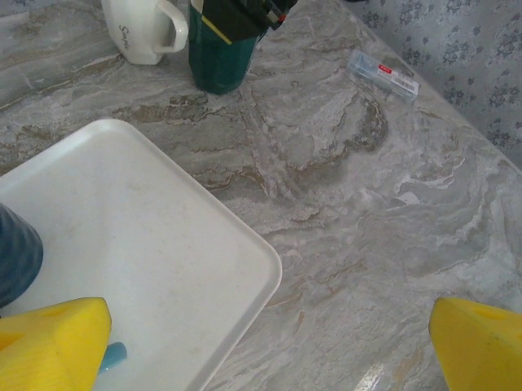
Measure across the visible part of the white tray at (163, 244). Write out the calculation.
Real size ≈ 27.2 cm
Edge pixels: (8, 173), (229, 353)
Size in pixels = √((229 − 8)² + (353 − 173)²) = 285 px
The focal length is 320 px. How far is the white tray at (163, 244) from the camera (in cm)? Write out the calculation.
Distance from the camera = focal length × real size / size in pixels = 320 × 27.2 / 285 = 30.5 cm
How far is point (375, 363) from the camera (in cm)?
33.4
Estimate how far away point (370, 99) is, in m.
0.511
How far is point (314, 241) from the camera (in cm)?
37.6
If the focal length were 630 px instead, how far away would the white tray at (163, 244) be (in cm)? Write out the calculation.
Distance from the camera = focal length × real size / size in pixels = 630 × 27.2 / 285 = 60.1 cm
